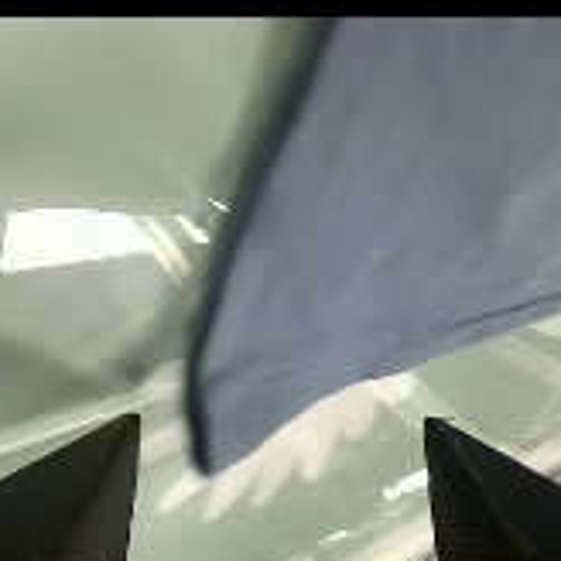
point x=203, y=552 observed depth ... 24.2 centimetres
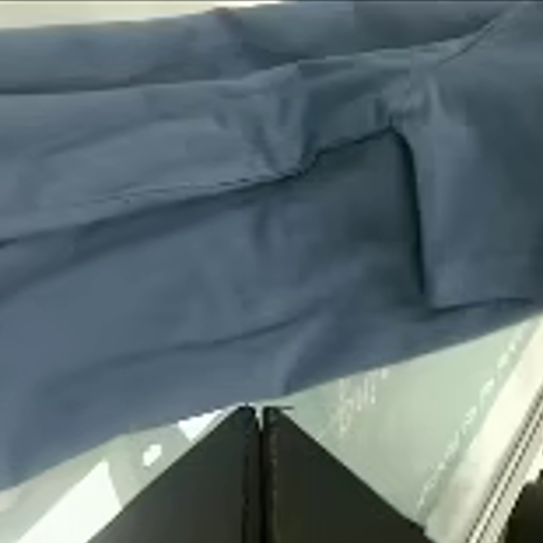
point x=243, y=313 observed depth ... 39.0 centimetres
